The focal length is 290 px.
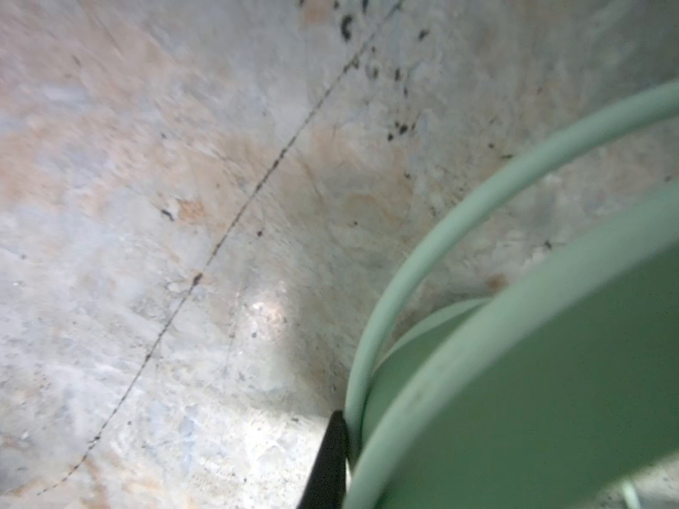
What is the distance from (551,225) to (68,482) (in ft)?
0.641

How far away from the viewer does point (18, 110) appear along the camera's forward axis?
82mm

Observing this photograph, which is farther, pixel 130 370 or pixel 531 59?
pixel 130 370

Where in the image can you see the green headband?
(591,352)

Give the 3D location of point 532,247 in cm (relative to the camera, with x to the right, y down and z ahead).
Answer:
(5.8, -0.2, 8.2)

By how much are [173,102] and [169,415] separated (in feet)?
0.319

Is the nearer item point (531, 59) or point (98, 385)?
point (531, 59)

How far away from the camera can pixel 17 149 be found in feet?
0.279

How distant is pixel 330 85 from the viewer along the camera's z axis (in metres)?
0.075

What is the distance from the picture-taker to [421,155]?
0.078 m

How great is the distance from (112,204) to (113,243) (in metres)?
0.011

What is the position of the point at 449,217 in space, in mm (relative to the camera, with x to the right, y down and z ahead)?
(32, -10, 80)

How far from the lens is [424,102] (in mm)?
75

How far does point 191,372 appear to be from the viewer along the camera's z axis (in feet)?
0.326

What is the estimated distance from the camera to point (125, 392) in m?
0.103

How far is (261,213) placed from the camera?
85 mm

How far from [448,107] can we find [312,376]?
8.7 centimetres
